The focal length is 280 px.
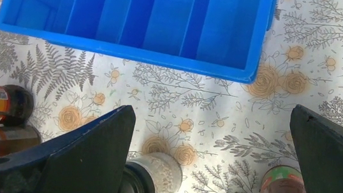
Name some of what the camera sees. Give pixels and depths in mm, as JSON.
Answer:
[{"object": "black-capped jar", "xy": [146, 185], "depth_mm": 283}]

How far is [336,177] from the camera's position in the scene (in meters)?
0.09

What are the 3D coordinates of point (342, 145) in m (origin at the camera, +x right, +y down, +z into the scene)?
(0.055, 0.016, 0.082)

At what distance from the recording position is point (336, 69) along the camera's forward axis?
31.4cm

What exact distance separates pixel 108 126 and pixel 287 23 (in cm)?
30.1

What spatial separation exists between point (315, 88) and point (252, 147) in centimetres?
10.9

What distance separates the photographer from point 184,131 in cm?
37.8

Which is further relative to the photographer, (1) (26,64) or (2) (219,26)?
(1) (26,64)

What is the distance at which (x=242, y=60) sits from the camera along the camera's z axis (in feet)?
1.16

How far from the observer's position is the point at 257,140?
1.124 ft

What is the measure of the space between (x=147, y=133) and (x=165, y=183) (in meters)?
0.09

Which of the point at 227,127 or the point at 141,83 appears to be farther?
the point at 141,83

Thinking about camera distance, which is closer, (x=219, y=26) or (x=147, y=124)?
(x=219, y=26)

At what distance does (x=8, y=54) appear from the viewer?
497mm

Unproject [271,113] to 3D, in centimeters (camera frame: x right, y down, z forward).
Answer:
(12.8, 2.2, 33.9)

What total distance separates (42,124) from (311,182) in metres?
0.43

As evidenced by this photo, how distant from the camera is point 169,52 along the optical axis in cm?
39.0

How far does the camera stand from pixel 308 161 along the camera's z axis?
0.376 feet
